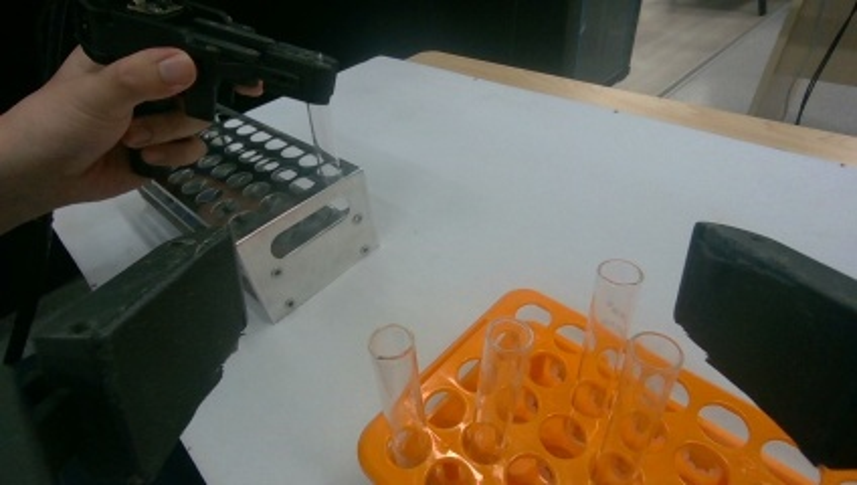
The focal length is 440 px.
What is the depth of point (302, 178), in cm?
30.3
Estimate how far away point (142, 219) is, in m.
0.419
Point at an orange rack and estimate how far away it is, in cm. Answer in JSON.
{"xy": [700, 455], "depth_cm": 16.9}
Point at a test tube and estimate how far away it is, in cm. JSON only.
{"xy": [391, 340], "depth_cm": 14.6}
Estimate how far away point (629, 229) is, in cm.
33.8
